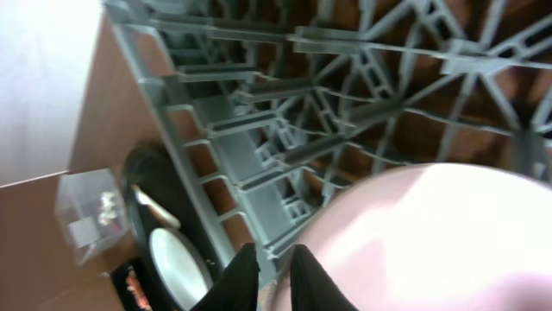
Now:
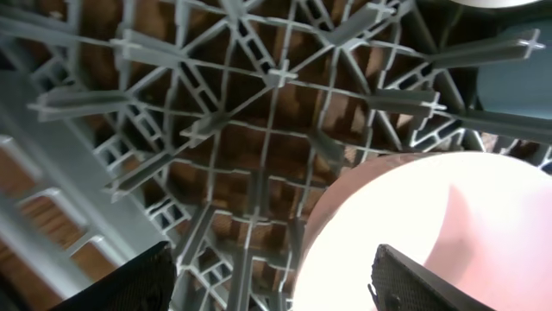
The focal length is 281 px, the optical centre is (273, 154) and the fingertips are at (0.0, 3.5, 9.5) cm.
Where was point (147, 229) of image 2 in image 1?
[280, 216]
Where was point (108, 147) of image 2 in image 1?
[263, 149]
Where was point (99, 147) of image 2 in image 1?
[259, 148]
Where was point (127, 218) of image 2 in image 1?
[266, 204]
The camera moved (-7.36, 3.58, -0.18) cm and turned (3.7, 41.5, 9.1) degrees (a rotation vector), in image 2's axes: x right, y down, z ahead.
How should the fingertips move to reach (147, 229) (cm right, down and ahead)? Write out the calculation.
In image 1: (280, 216)
Lens distortion: small
Without the rotation = (280, 216) rotated by (-3.7, -41.5, -9.1) degrees = (52, 275)
Shift in x = 52 − 147 = -95 px
Pixels from centre = 52 − 273 = -221 px
Depth = (focal length × move right − pixels from centre × move ahead) / shift = (281 × (-7.36) − (-221) × (-0.18)) / (-95) = (-2068.16 − 39.78) / (-95) = -2107.94 / (-95) = 22.2 cm
Right of the camera ≈ -10.1 cm
Down from the camera ≈ 6.0 cm
Offset = (right, down, depth) − fingertips = (-10.1, 6.0, 22.2) − (0.0, 3.5, 9.5) = (-10.1, 2.5, 12.7) cm
Between the fingers? no
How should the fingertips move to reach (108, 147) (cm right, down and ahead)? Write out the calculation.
In image 1: (263, 149)
Lens distortion: small
Without the rotation = (263, 149) rotated by (-3.7, -41.5, -9.1) degrees = (8, 193)
Shift in x = 8 − 108 = -100 px
Pixels from centre = 8 − 273 = -265 px
Depth = (focal length × move right − pixels from centre × move ahead) / shift = (281 × (-7.36) − (-265) × (-0.18)) / (-100) = (-2068.16 − 47.7) / (-100) = -2115.86 / (-100) = 21.2 cm
Right of the camera ≈ -12.6 cm
Down from the camera ≈ -0.6 cm
Offset = (right, down, depth) − fingertips = (-12.6, -0.6, 21.2) − (0.0, 3.5, 9.5) = (-12.6, -4.1, 11.7) cm
Between the fingers? no
